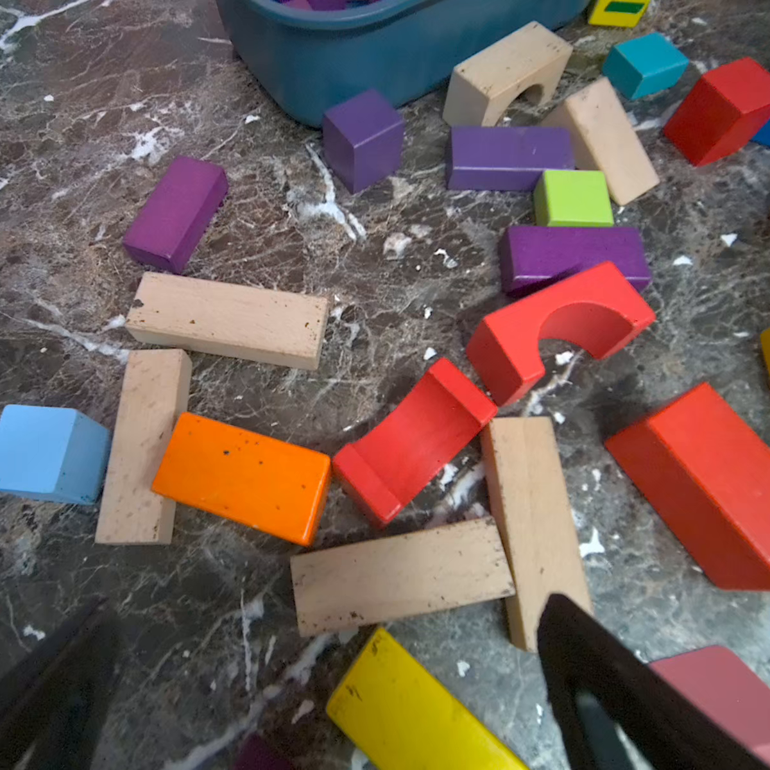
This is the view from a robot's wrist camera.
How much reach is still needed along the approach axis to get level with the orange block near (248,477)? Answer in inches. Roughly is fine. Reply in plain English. The orange block near (248,477) lies ahead of the gripper tips, along the gripper axis, by 2 inches.
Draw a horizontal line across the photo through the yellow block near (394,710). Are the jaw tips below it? No.
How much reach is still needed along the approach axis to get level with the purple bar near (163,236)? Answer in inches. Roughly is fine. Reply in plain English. The purple bar near (163,236) lies ahead of the gripper tips, along the gripper axis, by 6 inches.
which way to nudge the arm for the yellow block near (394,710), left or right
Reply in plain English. Relative to the gripper, the yellow block near (394,710) is on the right.
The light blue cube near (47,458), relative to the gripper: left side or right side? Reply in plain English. The light blue cube near (47,458) is positioned to the gripper's left.
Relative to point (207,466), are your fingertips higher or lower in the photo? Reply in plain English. In the photo, the fingertips appear lower than point (207,466).
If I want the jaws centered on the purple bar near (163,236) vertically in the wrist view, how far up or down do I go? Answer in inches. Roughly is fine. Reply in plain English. In the wrist camera image, the vertical offset of the purple bar near (163,236) from the gripper's pointing line is 2 inches up.
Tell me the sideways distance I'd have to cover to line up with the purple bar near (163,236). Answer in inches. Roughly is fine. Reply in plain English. Laterally, the purple bar near (163,236) lies away from the gripper tips by 3 inches left.
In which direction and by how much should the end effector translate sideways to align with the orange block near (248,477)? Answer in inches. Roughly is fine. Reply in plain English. The left-right offset of the orange block near (248,477) with respect to the end effector is 1 inch left.
